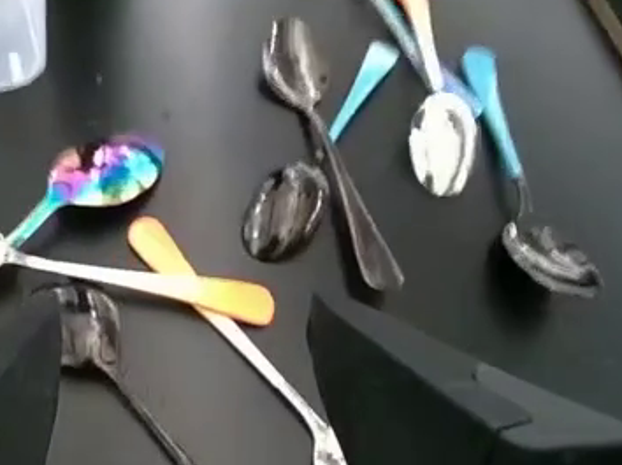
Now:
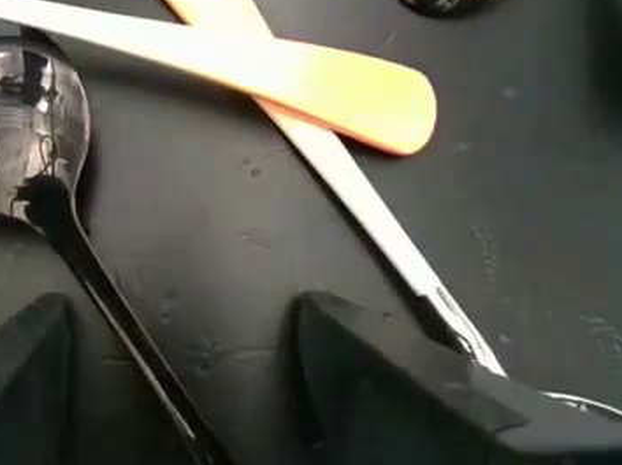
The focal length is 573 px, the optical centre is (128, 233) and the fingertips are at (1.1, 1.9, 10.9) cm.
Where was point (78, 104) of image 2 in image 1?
[110, 312]
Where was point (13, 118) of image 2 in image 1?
[77, 320]
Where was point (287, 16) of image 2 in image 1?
[202, 265]
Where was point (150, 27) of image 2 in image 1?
[141, 275]
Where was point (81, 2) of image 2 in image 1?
[109, 265]
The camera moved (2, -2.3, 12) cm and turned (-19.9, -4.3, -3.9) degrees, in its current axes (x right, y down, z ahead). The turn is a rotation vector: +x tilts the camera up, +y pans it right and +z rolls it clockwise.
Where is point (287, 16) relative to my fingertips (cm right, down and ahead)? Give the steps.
In image 1: (202, 265)
Lens distortion: too large to triangulate
Depth by eye: about 11.5 cm
Right of the camera = (x - centre x) * depth / focal length = (287 - 128) * 11.5 / 573 = 3.2 cm
Down from the camera = (y - centre y) * depth / focal length = (16 - 233) * 11.5 / 573 = -4.4 cm
From the fingertips = (right, down, depth) - fingertips = (3.2, -4.4, 11.5) - (1.1, 1.9, 10.9) = (2.1, -6.3, 0.6) cm
Would closing now pinch that exact spot? no
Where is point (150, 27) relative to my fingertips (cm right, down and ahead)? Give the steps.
In image 1: (141, 275)
Lens distortion: too large to triangulate
Depth by eye: about 10.6 cm
Right of the camera = (x - centre x) * depth / focal length = (150 - 128) * 10.6 / 573 = 0.4 cm
Down from the camera = (y - centre y) * depth / focal length = (27 - 233) * 10.6 / 573 = -3.8 cm
From the fingertips = (right, down, depth) - fingertips = (0.4, -3.8, 10.6) - (1.1, 1.9, 10.9) = (-0.7, -5.7, -0.3) cm
Would closing now pinch that exact spot? no
